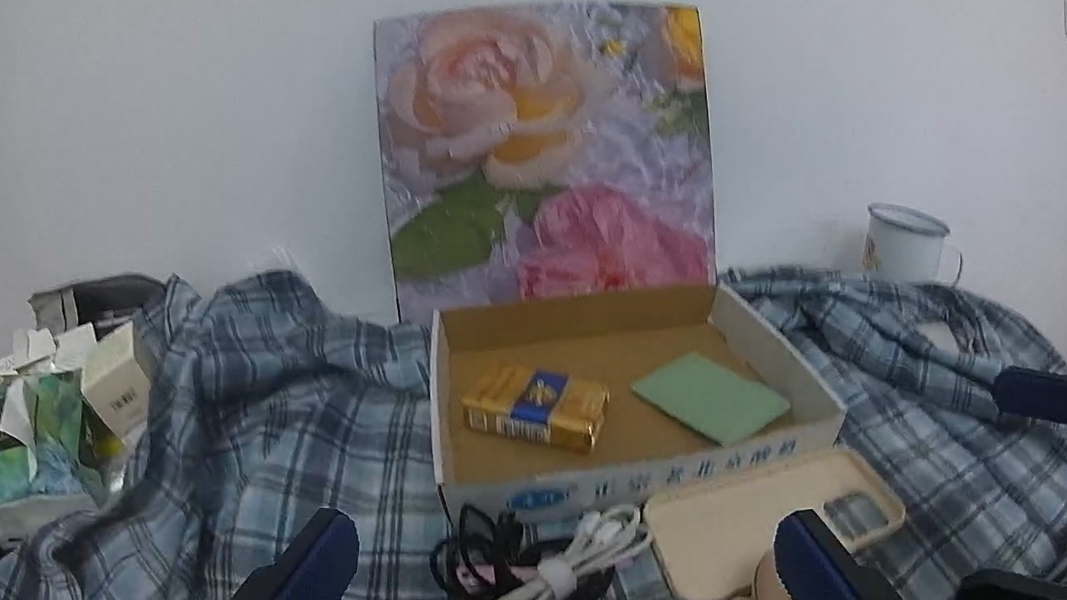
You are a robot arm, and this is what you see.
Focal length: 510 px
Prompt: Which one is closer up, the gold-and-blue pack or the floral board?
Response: The gold-and-blue pack is closest.

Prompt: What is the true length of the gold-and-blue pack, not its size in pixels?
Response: It's about 0.086 meters long.

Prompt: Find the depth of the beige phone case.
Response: 0.248 meters or so.

